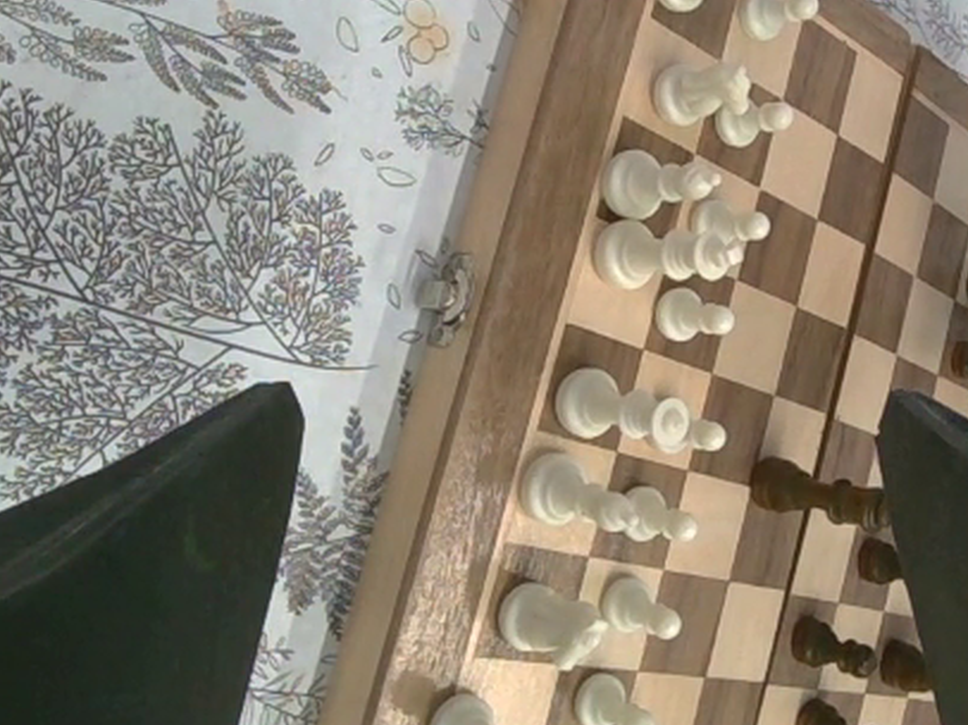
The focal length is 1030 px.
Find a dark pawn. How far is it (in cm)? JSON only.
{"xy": [823, 649], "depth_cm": 34.9}
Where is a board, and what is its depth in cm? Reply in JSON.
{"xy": [838, 292], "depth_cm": 35.5}
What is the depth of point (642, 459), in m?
0.30
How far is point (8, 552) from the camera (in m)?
0.09
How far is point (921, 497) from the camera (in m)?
0.13
